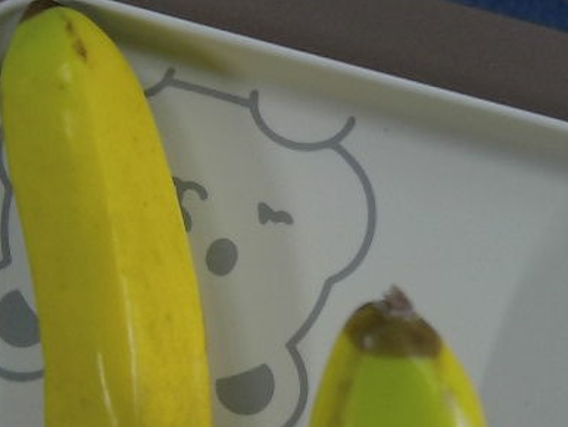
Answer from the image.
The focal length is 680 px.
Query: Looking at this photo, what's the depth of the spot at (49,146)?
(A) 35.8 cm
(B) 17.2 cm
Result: (B)
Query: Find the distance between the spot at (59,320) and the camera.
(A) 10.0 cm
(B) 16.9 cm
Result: (B)
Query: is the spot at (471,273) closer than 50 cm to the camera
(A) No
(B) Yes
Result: (B)
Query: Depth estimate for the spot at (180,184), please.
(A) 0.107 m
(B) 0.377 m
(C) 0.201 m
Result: (C)
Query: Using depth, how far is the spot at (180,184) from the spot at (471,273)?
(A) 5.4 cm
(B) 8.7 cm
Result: (B)
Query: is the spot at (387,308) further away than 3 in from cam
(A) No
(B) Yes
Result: (B)
